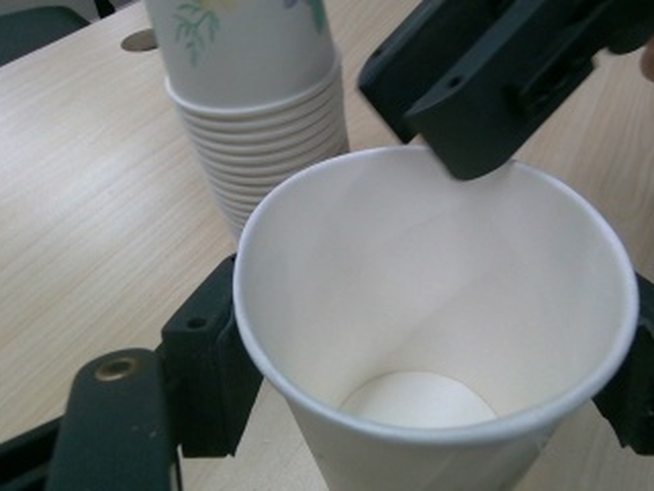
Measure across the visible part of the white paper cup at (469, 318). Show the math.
True span ≈ 5.9 cm
Opposite edges: (238, 318), (638, 318)
Span in pixels = 638 - 238 = 400 px
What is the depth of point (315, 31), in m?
0.162
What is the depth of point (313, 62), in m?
0.166
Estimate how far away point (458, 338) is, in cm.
11.7
